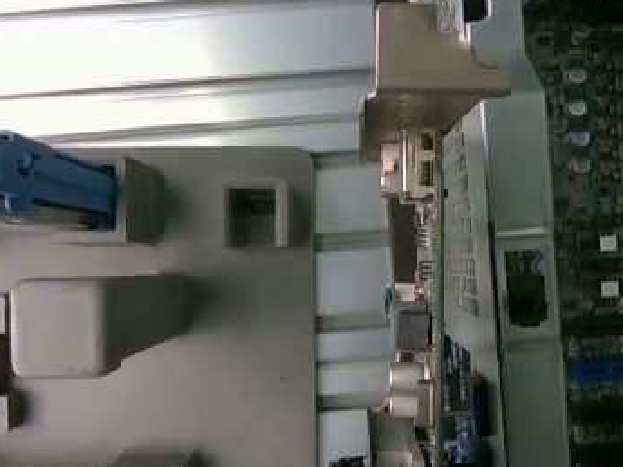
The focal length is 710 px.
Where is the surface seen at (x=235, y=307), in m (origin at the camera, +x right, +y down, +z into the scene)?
(-0.036, 0.036, 0.348)

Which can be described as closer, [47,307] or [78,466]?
[47,307]

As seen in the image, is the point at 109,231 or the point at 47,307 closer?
the point at 47,307

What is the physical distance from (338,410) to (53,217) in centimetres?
16.2

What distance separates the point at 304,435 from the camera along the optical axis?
0.34 metres

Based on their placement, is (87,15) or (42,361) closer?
(42,361)

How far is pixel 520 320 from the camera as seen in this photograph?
17.9 cm

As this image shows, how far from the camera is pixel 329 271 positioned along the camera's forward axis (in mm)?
350

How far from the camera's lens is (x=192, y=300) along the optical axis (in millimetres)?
349

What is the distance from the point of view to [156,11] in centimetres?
36.1

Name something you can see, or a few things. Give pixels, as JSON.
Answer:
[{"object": "gpu", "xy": [416, 233]}]

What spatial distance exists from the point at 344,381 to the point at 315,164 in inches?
4.23

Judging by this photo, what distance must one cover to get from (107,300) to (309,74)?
0.18 meters

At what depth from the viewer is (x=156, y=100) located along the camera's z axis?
359mm

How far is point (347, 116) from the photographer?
13.85 inches

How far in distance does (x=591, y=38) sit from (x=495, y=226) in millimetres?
190

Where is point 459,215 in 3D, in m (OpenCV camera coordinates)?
(0.048, -0.006, 0.227)

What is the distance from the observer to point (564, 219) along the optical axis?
325 millimetres
